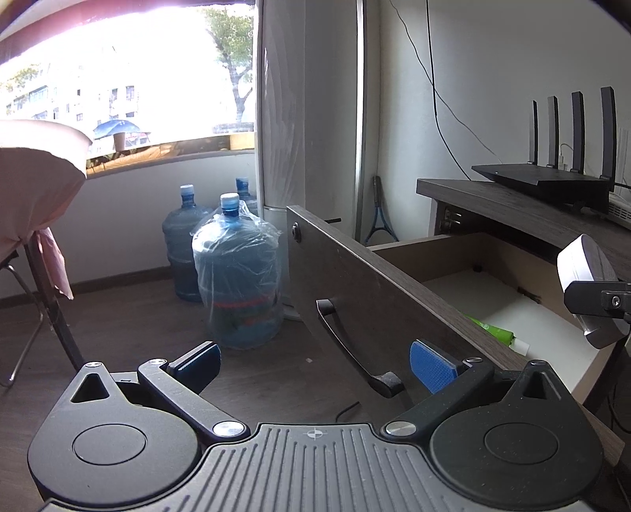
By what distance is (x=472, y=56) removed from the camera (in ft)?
2.068

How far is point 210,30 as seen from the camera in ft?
3.577

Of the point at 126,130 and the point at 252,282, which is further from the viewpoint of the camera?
the point at 126,130

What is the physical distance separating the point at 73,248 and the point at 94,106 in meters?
0.786

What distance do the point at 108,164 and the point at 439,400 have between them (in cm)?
158.6

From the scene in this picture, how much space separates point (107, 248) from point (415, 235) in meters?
1.456

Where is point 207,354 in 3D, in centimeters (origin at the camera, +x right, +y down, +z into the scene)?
(-4.9, 3.8, 12.1)

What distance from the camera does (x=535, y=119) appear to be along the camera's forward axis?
450 millimetres

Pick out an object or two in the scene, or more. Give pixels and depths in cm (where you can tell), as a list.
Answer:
- green tube (493,333)
- pink-covered table (32,189)
- dark wood drawer (394,284): 17.7 cm

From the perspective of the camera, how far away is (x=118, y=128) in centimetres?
113.9

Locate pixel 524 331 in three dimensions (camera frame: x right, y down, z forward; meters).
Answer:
(0.285, 0.083, 0.321)

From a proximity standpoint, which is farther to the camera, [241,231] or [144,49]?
[144,49]

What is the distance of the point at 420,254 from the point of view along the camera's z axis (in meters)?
0.421

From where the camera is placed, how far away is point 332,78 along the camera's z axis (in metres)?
0.776

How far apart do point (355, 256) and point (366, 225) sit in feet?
3.705

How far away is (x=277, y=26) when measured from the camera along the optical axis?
0.684 m

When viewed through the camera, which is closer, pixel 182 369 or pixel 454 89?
pixel 182 369

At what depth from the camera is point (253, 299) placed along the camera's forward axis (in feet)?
2.844
